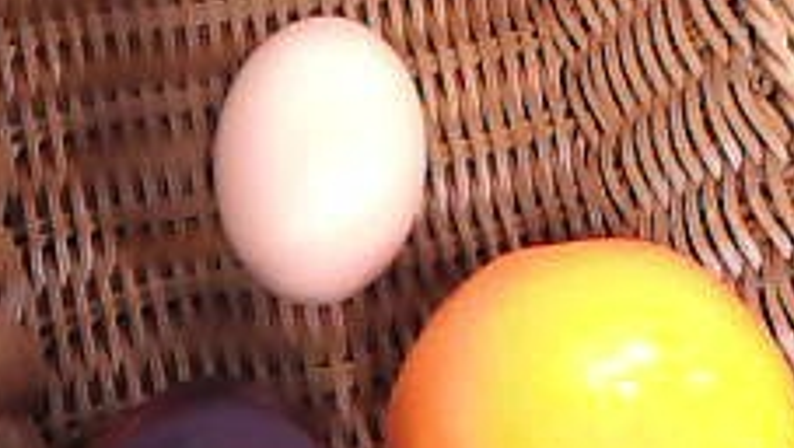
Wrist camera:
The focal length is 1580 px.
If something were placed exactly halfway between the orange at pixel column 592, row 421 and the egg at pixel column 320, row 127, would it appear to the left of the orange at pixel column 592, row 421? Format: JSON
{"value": "yes"}
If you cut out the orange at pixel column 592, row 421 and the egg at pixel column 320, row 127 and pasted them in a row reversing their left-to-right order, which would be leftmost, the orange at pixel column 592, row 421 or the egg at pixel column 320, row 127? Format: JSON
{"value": "the orange"}
